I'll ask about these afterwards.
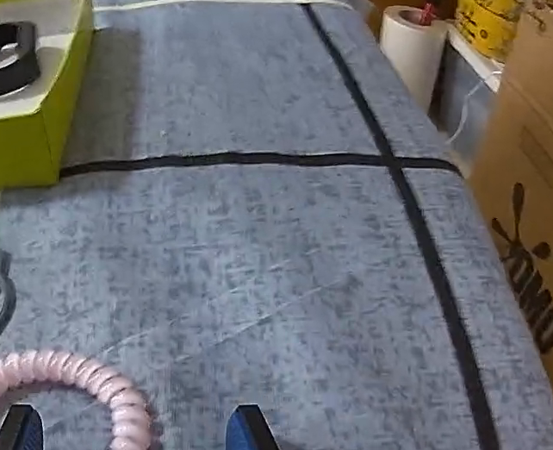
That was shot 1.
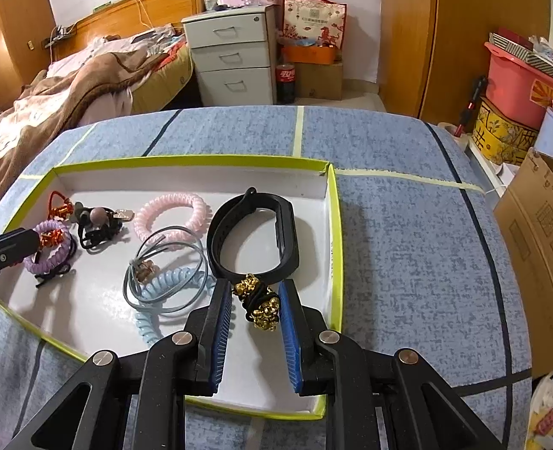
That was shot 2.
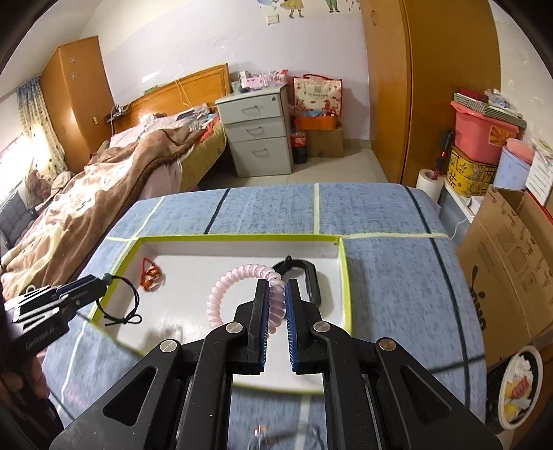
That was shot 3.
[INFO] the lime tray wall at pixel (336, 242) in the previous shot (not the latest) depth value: 5.2 inches
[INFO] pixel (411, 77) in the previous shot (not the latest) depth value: 31.0 inches
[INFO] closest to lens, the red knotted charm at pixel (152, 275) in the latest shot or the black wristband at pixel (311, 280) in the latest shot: The black wristband
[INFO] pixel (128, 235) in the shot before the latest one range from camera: 6.8 inches
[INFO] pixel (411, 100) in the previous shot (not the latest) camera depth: 32.7 inches
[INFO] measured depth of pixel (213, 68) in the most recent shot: 47.7 inches
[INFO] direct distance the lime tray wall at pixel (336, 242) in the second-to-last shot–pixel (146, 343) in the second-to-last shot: 4.6 inches
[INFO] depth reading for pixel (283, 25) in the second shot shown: 44.1 inches
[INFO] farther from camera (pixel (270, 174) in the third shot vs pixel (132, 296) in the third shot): Pixel (270, 174) in the third shot
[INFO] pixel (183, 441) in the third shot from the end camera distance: 4.8 inches
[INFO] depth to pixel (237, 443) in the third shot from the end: 4.2 inches
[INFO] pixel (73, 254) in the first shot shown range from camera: 6.3 inches
